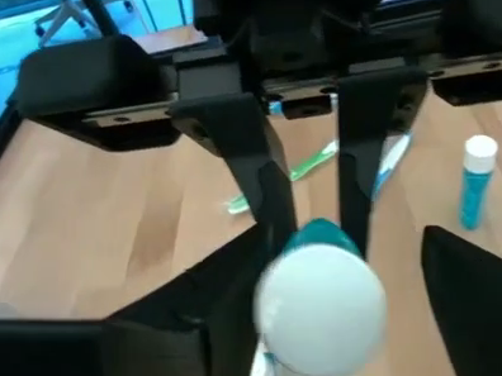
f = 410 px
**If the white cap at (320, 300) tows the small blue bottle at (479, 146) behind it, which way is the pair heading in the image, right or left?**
left

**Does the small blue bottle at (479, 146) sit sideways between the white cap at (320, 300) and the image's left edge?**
no

